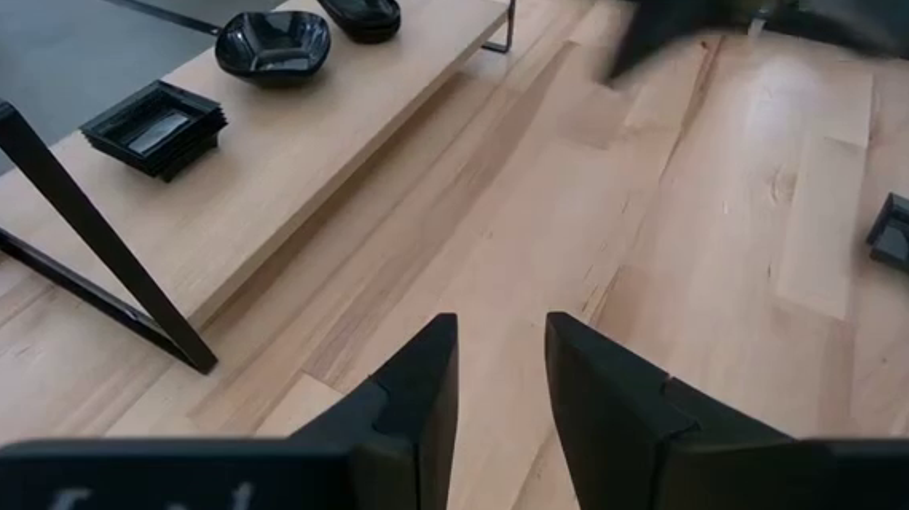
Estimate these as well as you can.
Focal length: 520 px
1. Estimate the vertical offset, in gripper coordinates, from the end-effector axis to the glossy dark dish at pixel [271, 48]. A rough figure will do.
3 inches up.
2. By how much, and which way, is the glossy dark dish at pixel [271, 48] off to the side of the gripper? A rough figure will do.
6 inches to the left.
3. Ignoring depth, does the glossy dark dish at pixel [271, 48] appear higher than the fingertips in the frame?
Yes.
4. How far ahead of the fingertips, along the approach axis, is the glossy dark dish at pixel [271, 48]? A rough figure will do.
13 inches.
